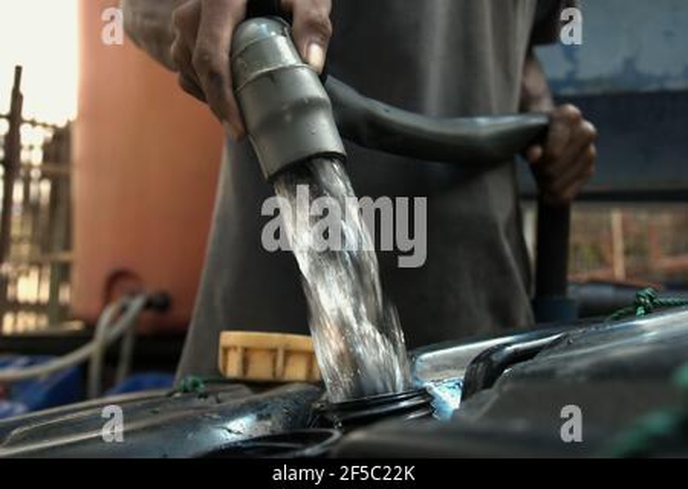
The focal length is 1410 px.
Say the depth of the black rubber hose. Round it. about 1.5 m
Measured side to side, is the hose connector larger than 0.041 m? yes
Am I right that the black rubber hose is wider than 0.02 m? yes
